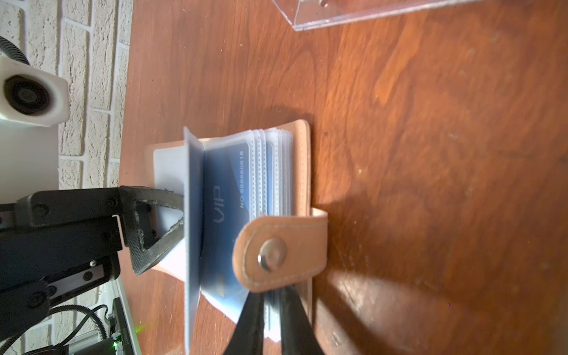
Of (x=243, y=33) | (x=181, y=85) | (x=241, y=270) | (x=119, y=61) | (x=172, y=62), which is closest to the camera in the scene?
(x=241, y=270)

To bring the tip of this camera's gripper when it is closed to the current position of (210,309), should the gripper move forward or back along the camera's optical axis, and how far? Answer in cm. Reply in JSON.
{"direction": "forward", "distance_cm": 6.7}

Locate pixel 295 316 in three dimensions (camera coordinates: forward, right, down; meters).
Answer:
(0.070, 0.008, 0.046)

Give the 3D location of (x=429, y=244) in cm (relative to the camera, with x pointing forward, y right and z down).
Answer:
(6.5, 5.1, 2.1)

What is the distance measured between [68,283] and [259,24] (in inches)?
8.87

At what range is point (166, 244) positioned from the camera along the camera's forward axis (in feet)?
0.513

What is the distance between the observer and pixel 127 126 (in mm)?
426

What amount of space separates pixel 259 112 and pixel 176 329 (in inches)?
8.97

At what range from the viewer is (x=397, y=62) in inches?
2.85

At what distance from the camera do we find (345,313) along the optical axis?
0.277 ft

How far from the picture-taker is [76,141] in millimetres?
465

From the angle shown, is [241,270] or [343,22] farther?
[343,22]

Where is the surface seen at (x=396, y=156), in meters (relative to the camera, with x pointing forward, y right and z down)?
(0.072, 0.044, -0.006)

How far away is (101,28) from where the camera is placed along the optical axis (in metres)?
0.448

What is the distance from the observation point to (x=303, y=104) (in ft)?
0.330

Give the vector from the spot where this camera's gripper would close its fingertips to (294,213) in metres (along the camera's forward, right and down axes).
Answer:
(0.003, 0.009, -0.033)

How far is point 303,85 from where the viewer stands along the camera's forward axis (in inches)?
3.96

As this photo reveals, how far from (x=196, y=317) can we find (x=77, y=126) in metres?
0.526

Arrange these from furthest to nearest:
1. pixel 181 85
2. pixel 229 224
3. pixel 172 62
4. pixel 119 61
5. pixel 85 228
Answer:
pixel 119 61, pixel 172 62, pixel 181 85, pixel 85 228, pixel 229 224

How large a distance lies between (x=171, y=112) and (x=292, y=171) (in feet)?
0.678

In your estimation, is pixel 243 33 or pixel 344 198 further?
pixel 243 33

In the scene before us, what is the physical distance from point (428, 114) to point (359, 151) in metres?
0.024

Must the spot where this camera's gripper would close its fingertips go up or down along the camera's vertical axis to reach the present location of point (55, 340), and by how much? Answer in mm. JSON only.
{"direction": "down", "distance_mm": 340}

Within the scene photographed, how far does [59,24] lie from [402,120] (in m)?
0.650

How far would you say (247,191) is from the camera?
100 millimetres

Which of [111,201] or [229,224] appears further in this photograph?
[111,201]

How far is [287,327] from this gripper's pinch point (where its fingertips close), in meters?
0.029
